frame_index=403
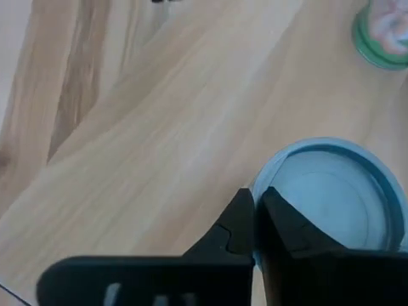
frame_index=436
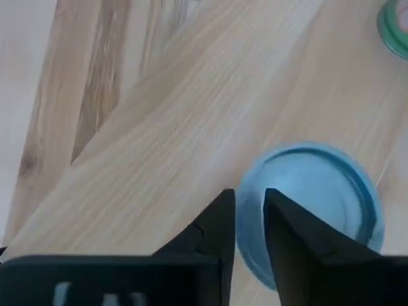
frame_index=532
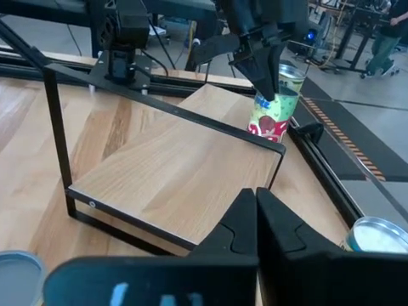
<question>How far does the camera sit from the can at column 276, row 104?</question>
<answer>40.3 cm</answer>
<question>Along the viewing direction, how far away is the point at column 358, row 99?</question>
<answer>335.0 cm</answer>
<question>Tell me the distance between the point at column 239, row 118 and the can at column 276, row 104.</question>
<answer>11.6 cm</answer>
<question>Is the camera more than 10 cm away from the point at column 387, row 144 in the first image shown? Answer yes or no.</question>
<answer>Yes</answer>
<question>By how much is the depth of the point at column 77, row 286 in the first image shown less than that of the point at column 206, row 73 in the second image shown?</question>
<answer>17.2 cm</answer>
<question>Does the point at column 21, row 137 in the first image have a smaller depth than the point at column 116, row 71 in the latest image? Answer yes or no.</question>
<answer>Yes</answer>
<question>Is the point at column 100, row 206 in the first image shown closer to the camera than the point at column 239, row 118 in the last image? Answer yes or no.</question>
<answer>Yes</answer>
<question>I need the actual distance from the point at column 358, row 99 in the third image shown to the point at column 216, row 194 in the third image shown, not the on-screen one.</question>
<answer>367.2 cm</answer>
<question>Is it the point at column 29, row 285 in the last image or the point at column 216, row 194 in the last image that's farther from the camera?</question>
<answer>The point at column 216, row 194 in the last image</answer>
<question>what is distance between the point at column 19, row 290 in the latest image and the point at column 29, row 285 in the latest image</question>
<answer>0.6 cm</answer>
